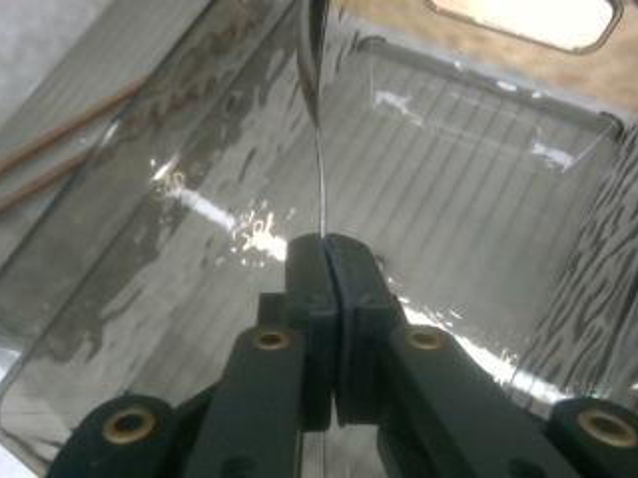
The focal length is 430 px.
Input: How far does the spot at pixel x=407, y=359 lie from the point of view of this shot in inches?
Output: 2.6
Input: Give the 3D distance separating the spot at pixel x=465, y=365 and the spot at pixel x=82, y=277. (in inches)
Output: 5.2
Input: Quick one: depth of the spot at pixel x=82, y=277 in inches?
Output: 5.8
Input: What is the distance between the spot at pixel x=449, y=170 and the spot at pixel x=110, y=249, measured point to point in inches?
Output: 6.7
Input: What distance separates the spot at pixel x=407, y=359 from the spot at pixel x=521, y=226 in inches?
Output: 6.9
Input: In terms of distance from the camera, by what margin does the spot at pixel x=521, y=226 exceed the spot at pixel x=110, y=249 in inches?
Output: 2.6
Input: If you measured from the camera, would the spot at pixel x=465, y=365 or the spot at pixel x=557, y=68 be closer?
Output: spot at pixel x=465, y=365
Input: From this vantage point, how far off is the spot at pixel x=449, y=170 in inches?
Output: 9.2
